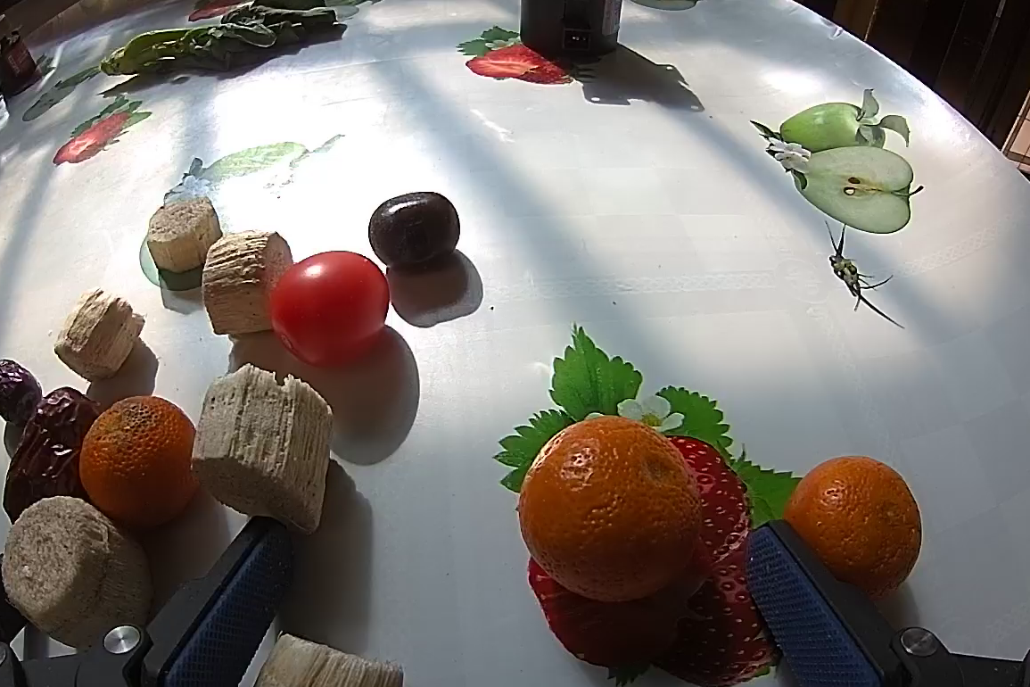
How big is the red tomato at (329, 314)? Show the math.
Physical span ≈ 2.8 cm
Endpoints: (329, 252), (329, 365)
Apparent span = 365 - 252 = 113 px
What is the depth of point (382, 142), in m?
0.205
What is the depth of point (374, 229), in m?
0.148
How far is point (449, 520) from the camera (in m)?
0.114
